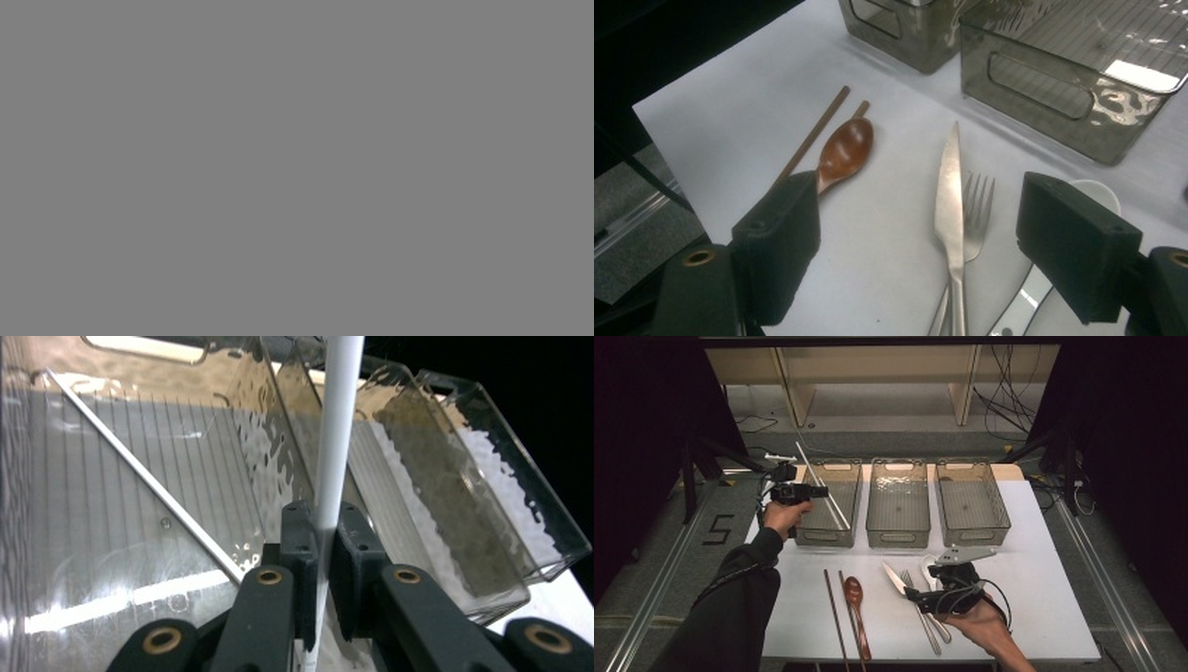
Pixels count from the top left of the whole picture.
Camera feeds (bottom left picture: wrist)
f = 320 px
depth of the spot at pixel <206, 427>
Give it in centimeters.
around 27.2 cm
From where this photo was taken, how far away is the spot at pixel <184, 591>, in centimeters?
around 20.4 cm
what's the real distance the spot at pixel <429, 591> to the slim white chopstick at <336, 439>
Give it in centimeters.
around 4.0 cm
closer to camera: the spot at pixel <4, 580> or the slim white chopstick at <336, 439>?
the slim white chopstick at <336, 439>
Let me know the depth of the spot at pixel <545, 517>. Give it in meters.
around 0.413 m
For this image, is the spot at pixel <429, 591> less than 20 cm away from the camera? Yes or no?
yes
